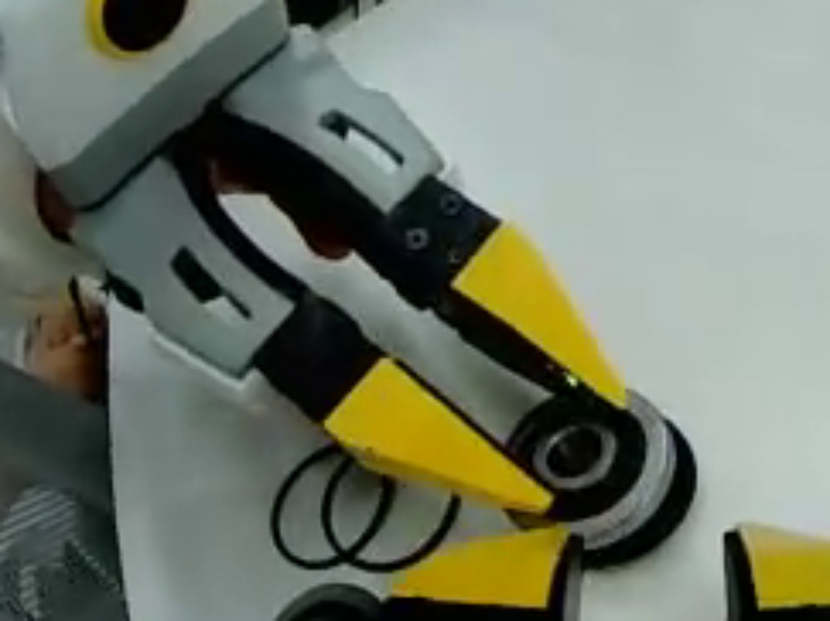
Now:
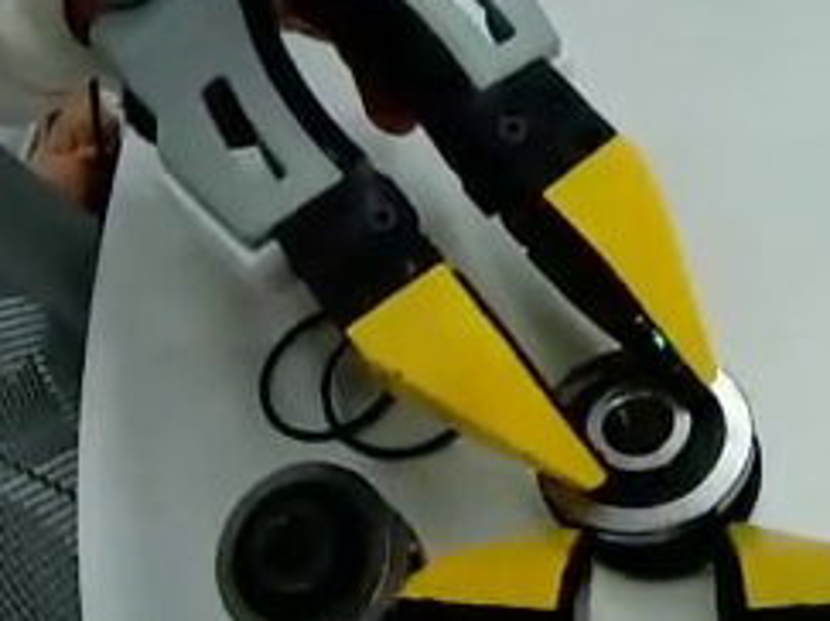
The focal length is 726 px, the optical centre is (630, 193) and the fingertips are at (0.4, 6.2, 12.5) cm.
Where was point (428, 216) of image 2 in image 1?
[371, 322]
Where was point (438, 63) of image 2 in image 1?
[349, 197]
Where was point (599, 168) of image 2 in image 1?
[493, 254]
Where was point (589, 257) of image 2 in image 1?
[500, 327]
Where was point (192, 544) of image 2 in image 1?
out of view
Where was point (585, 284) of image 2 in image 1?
[506, 350]
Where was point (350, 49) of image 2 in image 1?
[281, 197]
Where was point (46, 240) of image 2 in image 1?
[57, 435]
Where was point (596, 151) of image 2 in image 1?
[487, 241]
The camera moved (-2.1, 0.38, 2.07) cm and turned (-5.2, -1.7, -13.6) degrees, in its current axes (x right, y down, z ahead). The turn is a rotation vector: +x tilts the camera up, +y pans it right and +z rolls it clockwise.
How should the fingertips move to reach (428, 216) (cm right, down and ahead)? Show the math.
Match in image 1: (371, 322)
Lens distortion: too large to triangulate
Estimated depth: about 21.5 cm
Right of the camera: about -6.2 cm
Down from the camera: about 0.7 cm
From the fingertips = (right, down, depth) - fingertips = (-6.2, 0.7, 21.5) - (0.4, 6.2, 12.5) = (-6.6, -5.5, 9.0) cm
Between the fingers? no
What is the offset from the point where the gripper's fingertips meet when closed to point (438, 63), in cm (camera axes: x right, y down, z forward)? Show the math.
Match in image 1: (349, 197)
Lens distortion: too large to triangulate
Estimated depth: about 13.7 cm
Right of the camera: about -3.8 cm
Down from the camera: about -2.6 cm
From the fingertips = (right, down, depth) - fingertips = (-3.8, -2.6, 13.7) - (0.4, 6.2, 12.5) = (-4.2, -8.8, 1.2) cm
Between the fingers? no
